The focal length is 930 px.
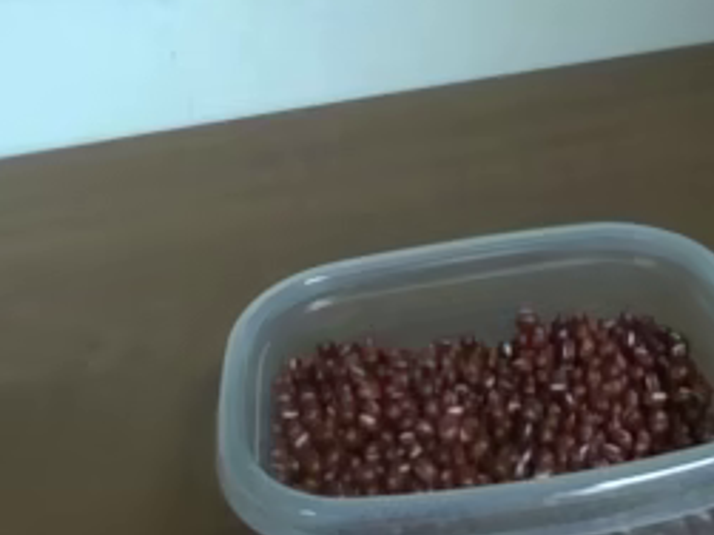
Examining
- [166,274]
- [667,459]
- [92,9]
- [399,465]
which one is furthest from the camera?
[92,9]

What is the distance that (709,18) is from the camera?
2.011 ft

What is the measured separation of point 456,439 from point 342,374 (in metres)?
0.043

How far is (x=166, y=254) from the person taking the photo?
492mm

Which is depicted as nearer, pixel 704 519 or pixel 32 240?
pixel 704 519

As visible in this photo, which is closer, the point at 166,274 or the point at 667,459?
the point at 667,459

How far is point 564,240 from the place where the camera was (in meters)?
0.319

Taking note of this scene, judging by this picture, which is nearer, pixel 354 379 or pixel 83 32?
pixel 354 379

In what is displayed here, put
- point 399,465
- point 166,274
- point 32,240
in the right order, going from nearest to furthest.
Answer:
point 399,465 < point 166,274 < point 32,240

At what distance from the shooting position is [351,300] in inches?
12.63

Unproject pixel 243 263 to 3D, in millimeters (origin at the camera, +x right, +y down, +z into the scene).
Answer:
(-58, -3, 476)

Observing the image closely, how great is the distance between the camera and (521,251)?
0.320 metres

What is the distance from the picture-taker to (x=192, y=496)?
34.8 centimetres

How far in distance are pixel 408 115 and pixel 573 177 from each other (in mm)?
134

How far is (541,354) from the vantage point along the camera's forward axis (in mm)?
317

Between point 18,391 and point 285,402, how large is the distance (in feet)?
0.568

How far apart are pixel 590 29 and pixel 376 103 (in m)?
0.153

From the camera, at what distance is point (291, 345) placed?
0.314 metres

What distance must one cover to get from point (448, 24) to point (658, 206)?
0.211 m

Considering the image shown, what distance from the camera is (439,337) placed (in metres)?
0.327

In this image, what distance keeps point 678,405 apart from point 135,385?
227 millimetres

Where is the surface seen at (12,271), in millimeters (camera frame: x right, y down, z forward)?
(-186, 2, 500)

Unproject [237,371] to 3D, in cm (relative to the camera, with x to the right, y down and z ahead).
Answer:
(-3.6, 3.1, 28.4)
